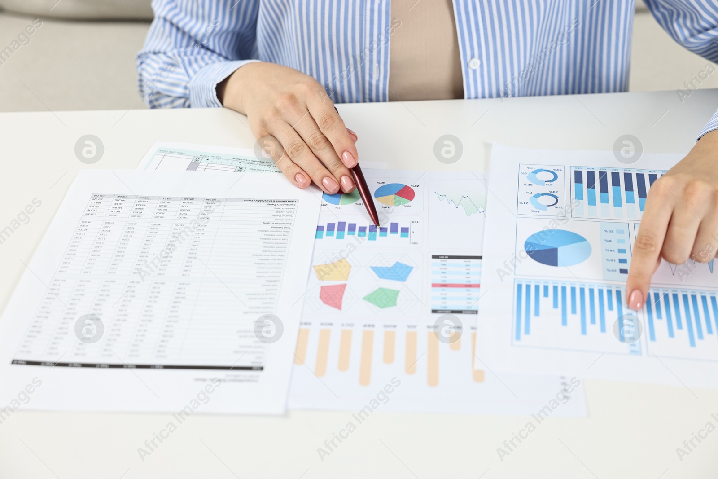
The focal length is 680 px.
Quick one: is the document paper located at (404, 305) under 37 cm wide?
yes
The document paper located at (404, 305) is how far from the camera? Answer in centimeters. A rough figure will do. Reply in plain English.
I'd estimate 53 cm.
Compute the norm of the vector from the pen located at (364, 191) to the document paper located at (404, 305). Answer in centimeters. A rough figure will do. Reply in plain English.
Around 13 cm, point to point.
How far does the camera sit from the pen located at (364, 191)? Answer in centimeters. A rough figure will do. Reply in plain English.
Estimated at 61 cm.
